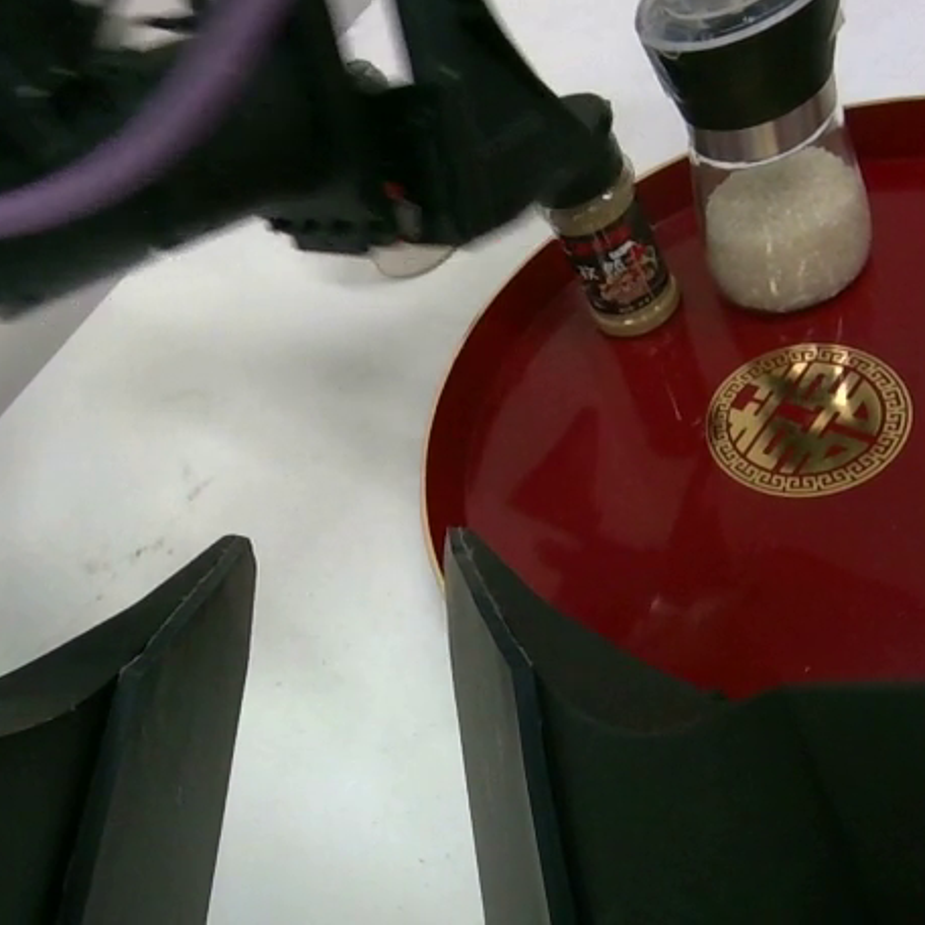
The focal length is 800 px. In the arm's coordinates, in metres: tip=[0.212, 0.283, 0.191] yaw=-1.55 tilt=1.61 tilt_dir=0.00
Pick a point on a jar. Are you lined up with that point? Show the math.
Jar: pixel (739, 27)
Going straight down, the gripper lands at: (618, 808)
Error right in the picture ≈ 0.117 m
Error up in the picture ≈ 0.170 m
Picture right, in the arm's axes = (cos(yaw), sin(yaw)) = (cos(-1.55), sin(-1.55)) = (0.021, -1.000)
Picture up, in the arm's axes = (-sin(yaw), cos(yaw)) = (1.000, 0.021)
Move = error right × picture right + error up × picture up = 0.117 × (0.021, -1.000) + 0.170 × (1.000, 0.021) = (0.172, -0.113) m
New position = tip + move = (0.212, 0.283) + (0.172, -0.113) = (0.384, 0.170) m
Length of the move = √(0.172² + (-0.113)²) = 0.206 m
Lined up (within 0.02 m)? 0.206 ≥ 0.02, so no
